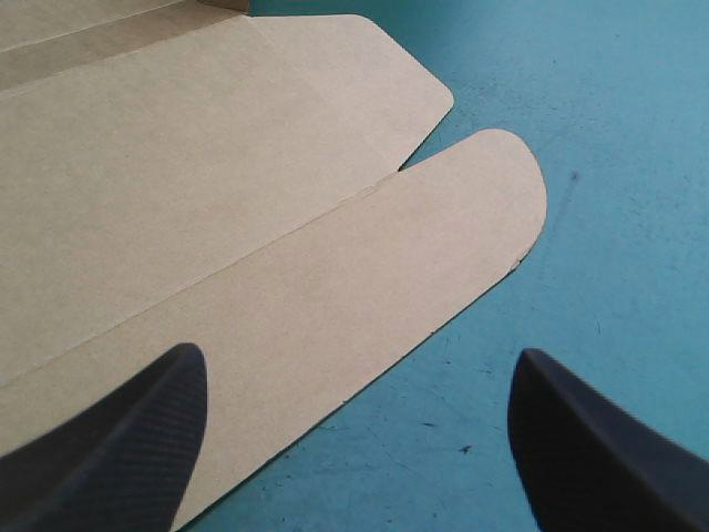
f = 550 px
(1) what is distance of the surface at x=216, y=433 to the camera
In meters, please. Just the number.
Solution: 0.246
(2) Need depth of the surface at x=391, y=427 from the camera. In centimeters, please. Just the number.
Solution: 25.8
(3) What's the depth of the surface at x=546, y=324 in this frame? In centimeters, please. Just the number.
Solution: 30.2
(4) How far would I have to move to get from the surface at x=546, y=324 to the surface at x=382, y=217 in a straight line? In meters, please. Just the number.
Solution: 0.112
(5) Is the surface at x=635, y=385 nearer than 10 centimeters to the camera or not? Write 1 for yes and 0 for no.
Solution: 0
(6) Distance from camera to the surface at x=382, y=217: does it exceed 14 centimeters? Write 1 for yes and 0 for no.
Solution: 1
